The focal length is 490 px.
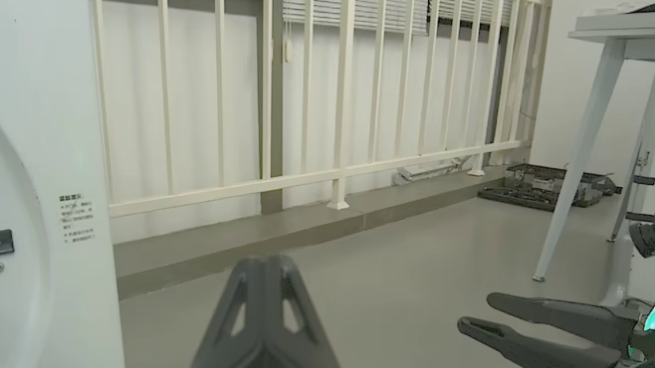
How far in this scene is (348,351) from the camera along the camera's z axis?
1.065 metres

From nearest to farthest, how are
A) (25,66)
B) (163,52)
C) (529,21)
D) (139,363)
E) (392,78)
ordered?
(25,66), (139,363), (163,52), (392,78), (529,21)

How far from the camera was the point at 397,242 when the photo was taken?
1.756m

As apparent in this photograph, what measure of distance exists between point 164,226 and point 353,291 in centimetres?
63.3

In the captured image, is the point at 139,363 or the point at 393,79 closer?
the point at 139,363

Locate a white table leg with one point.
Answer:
(581, 144)

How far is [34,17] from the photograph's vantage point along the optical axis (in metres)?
0.360

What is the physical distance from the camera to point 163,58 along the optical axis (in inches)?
50.27

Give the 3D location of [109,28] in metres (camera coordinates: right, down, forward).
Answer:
(-0.566, -0.404, 1.216)

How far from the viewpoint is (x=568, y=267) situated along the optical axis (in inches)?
64.55

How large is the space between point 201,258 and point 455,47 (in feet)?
4.412

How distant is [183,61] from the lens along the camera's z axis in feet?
4.547

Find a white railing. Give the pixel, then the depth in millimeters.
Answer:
(279, 66), 1557 millimeters

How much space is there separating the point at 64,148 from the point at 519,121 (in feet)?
8.438

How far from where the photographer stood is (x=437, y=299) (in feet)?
4.376

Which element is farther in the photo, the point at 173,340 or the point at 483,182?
the point at 483,182

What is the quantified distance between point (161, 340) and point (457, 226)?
1253mm

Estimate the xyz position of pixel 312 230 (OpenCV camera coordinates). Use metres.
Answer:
(-0.056, 0.162, 1.682)

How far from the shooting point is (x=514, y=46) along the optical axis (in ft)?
7.918
